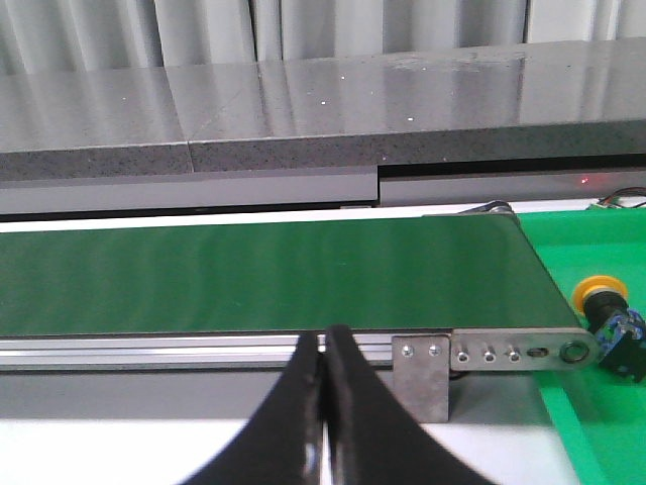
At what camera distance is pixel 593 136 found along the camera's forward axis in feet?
1.749

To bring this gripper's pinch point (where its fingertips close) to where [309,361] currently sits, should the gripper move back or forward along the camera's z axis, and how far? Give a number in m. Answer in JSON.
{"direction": "back", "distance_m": 0.021}

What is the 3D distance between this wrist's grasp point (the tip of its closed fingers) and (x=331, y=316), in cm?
18.9

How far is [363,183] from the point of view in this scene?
593 millimetres

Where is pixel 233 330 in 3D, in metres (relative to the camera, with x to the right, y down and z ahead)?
(-0.057, 0.060, 0.301)

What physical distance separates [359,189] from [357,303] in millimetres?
300

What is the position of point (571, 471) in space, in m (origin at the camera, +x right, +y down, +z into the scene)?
(0.136, 0.132, 0.276)

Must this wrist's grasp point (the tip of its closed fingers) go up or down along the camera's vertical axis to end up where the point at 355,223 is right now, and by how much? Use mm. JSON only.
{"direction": "up", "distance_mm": 39}

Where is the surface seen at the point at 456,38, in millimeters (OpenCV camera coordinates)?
(278, -413, 1066)

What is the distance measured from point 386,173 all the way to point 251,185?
16.4cm

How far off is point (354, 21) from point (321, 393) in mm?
1106

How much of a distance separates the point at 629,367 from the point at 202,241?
0.317m

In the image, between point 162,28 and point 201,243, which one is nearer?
point 201,243

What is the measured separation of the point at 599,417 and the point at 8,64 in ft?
4.427

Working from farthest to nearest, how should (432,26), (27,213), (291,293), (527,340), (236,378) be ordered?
(432,26) → (27,213) → (236,378) → (291,293) → (527,340)

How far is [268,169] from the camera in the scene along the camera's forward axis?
1.903ft

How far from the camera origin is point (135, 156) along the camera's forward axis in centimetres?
58.5

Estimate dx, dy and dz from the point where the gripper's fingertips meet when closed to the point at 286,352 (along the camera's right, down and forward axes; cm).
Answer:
(-2.6, 4.1, 18.4)

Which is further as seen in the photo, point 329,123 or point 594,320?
point 329,123

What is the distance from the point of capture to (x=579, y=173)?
566mm

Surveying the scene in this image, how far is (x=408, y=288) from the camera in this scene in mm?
326

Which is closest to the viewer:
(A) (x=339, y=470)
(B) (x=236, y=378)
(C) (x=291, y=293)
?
(A) (x=339, y=470)

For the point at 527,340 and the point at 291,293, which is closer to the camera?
the point at 527,340

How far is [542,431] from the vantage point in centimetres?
30.0

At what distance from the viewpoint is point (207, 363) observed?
0.311 m

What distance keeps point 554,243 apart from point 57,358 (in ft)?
1.404

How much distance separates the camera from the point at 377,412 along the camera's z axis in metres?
0.078
